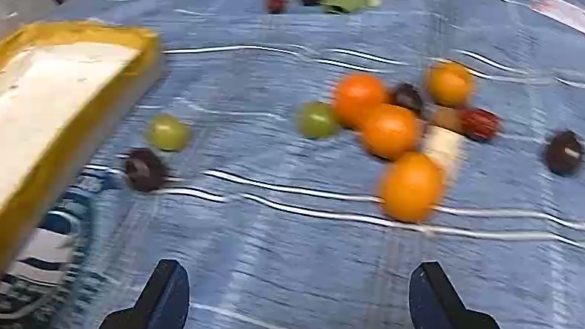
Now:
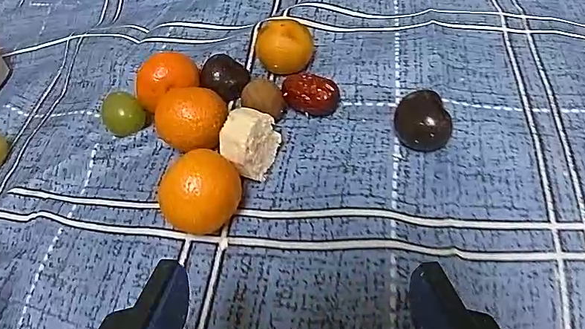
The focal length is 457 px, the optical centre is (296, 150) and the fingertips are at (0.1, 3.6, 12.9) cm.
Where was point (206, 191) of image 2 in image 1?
[427, 189]
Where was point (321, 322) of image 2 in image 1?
[508, 289]
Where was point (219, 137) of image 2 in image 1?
[422, 148]
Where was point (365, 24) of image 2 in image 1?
[505, 74]
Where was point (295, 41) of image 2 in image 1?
[464, 80]
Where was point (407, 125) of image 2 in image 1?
[554, 155]
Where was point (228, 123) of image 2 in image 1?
[430, 138]
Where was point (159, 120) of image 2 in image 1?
[368, 129]
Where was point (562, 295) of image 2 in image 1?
out of view
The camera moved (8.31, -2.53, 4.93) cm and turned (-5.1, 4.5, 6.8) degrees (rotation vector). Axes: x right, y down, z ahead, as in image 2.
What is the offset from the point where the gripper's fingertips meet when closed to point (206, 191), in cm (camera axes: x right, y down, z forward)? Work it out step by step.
Match in image 1: (427, 189)
Lens distortion: small
Corrected for the turn = (427, 189) rotated by (5.1, -4.5, -6.8) degrees = (390, 135)
Disparity in x = 390 − 206 = 184 px
Pixels from centre = 390 − 296 = 94 px
Depth = (focal length × move right − pixels from centre × move ahead) ÷ disparity = (457 × 8.31 − 94 × 4.93) ÷ 184 = (3797.67 − 463.42) ÷ 184 = 3334.25 ÷ 184 = 18.1 cm
Right of the camera = (x − centre x) × depth ÷ focal length = (206 − 296) × 18.1 ÷ 457 = -3.6 cm
Down from the camera = (y − centre y) × depth ÷ focal length = (191 − 150) × 18.1 ÷ 457 = 1.6 cm
Offset = (right, down, depth) − fingertips = (-3.6, 1.6, 18.1) − (0.1, 3.6, 12.9) = (-3.7, -2.0, 5.2) cm
Would closing now pinch that exact spot? no
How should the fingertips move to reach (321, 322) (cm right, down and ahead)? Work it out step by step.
Match in image 1: (508, 289)
Lens distortion: too large to triangulate
Depth ≈ 15.8 cm
Right of the camera ≈ 0.9 cm
Down from the camera ≈ 6.3 cm
Offset = (right, down, depth) − fingertips = (0.9, 6.3, 15.8) − (0.1, 3.6, 12.9) = (0.8, 2.7, 2.9) cm
Would closing now pinch that exact spot? no
